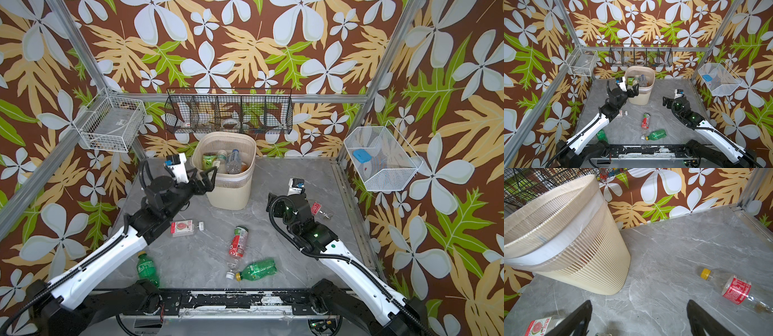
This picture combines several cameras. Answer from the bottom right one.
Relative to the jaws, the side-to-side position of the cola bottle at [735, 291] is 228 millimetres to the right.
